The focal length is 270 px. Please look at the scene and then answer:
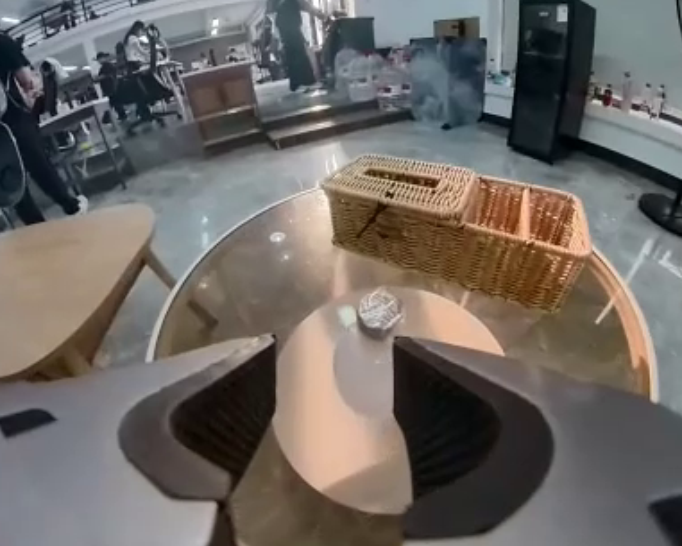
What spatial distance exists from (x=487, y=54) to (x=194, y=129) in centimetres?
304.0

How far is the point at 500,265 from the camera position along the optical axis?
276 millimetres

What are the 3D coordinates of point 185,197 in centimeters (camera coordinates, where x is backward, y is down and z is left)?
(-167.9, -48.8, 109.4)

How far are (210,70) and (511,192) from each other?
8.257 feet

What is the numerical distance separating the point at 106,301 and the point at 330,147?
2.047 metres

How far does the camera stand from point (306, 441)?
0.456 m

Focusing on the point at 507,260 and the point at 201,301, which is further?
the point at 201,301

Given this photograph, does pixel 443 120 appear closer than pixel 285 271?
No

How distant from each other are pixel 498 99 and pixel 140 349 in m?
3.170

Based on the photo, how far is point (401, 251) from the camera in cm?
33.8

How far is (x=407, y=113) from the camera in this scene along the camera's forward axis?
8.174 feet

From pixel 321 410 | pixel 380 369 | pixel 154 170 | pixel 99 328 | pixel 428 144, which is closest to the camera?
pixel 380 369

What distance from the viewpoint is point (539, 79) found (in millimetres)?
1223

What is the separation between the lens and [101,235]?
0.489m

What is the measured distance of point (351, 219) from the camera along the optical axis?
34.7 cm

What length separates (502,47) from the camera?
1812mm

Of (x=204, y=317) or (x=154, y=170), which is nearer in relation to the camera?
(x=204, y=317)

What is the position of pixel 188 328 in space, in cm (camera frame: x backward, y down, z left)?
(-34.3, 8.1, 20.3)

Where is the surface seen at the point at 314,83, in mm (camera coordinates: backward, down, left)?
(-2990, -2479, 356)

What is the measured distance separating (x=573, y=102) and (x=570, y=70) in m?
0.268

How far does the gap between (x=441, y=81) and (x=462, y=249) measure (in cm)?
244.8

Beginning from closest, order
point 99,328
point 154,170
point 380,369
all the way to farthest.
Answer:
1. point 380,369
2. point 99,328
3. point 154,170

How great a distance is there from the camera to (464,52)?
1746 mm
